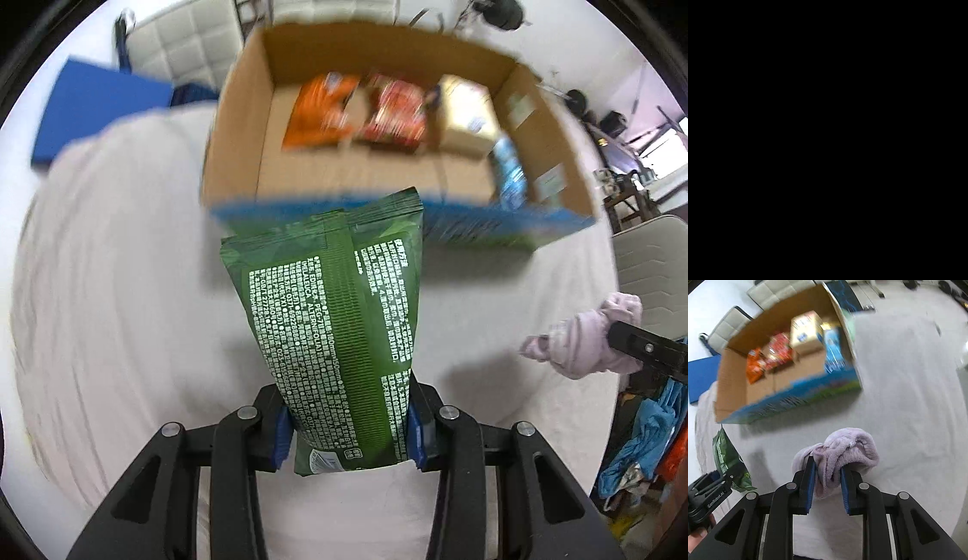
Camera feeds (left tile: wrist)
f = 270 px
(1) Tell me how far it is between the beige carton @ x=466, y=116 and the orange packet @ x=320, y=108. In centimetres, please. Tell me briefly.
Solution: My estimate is 15.2 cm.
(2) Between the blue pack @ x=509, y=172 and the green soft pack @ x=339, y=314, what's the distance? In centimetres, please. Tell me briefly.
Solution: 26.7 cm
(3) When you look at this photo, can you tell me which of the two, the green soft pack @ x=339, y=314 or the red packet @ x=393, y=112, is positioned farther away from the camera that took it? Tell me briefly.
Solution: Farther: the red packet
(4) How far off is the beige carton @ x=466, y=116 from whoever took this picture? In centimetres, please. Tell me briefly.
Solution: Roughly 20.9 cm from the viewpoint.
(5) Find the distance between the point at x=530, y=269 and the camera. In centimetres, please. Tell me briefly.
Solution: It's about 23.1 cm away.
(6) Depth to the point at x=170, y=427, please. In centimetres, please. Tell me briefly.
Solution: The camera is 6.0 cm from the point at x=170, y=427.
